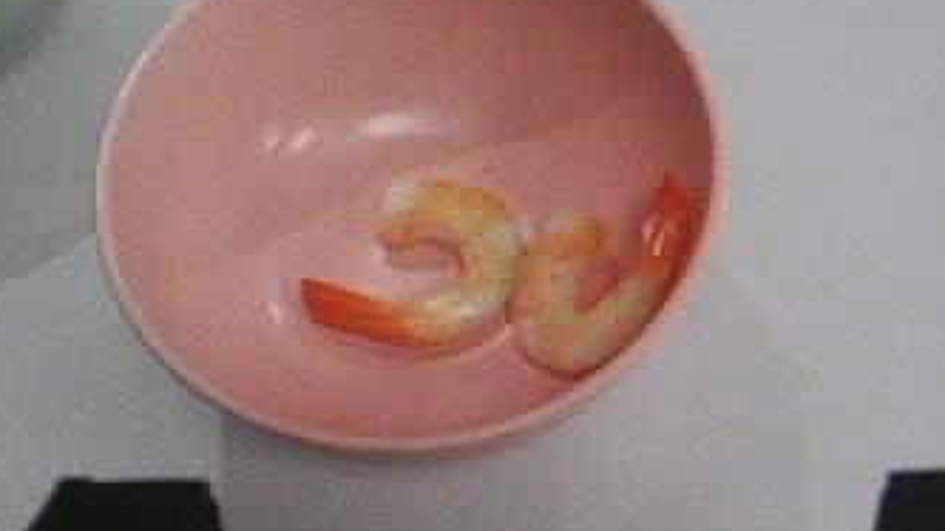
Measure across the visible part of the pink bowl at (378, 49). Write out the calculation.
Real size ≈ 13.2 cm
Edges: (97, 183), (716, 183)
Apparent size = 716 - 97 = 619 px
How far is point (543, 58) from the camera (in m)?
0.34
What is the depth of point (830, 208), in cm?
35.8
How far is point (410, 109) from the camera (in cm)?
35.4
